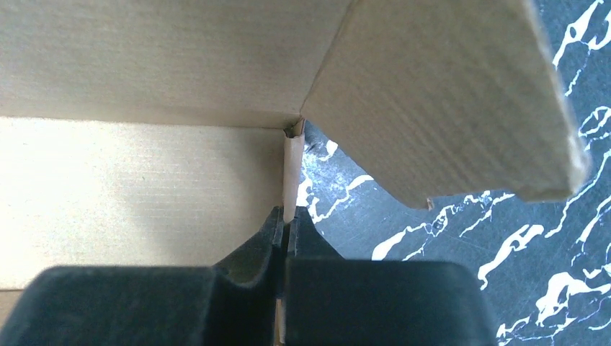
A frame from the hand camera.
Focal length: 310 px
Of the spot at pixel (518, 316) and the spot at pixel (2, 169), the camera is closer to the spot at pixel (2, 169).
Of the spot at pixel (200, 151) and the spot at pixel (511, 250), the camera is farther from the spot at pixel (511, 250).
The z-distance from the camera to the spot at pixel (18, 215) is 15.7 centimeters.
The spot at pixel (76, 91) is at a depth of 11.7 centimeters.
